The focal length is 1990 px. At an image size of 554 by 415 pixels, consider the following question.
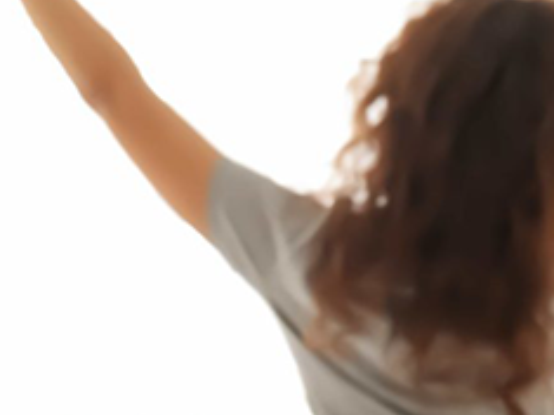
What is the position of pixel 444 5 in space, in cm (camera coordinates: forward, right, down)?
(205, 17, -21)

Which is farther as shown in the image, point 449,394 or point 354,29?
point 354,29

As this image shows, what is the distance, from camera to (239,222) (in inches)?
81.7

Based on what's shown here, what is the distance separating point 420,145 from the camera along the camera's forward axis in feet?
6.47

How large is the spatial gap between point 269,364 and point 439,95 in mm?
2265

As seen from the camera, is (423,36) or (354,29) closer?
(423,36)

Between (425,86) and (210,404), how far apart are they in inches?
89.5

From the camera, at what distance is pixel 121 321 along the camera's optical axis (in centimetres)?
417

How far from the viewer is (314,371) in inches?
82.0

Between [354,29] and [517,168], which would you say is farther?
[354,29]

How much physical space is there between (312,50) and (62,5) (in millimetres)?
2224

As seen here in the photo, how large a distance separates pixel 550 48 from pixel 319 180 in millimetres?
2211

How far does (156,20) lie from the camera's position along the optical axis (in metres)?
4.19

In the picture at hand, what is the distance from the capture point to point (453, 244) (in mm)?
1954

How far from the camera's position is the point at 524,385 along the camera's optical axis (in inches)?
78.4

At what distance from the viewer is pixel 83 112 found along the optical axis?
4.18m

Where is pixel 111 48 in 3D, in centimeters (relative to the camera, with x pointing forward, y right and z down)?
(203, -17, -16)

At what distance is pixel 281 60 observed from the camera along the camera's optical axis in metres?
4.20

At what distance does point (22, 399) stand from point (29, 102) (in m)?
0.63

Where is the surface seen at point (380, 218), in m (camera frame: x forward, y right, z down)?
(1.97, 0.10, 0.01)

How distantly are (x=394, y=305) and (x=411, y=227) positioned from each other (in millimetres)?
78
